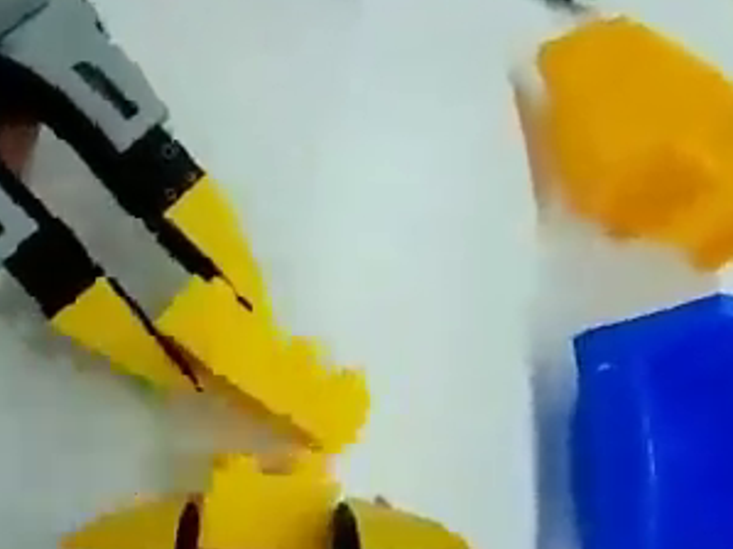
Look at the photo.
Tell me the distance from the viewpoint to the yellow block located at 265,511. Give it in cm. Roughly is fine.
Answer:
around 10cm
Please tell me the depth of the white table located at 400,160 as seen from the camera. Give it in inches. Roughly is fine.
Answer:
around 10in
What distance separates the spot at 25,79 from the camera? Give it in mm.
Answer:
around 125mm
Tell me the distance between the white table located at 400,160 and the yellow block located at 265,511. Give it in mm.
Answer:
around 183mm
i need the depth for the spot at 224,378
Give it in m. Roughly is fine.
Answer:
around 0.14m
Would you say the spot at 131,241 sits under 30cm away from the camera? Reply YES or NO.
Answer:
YES
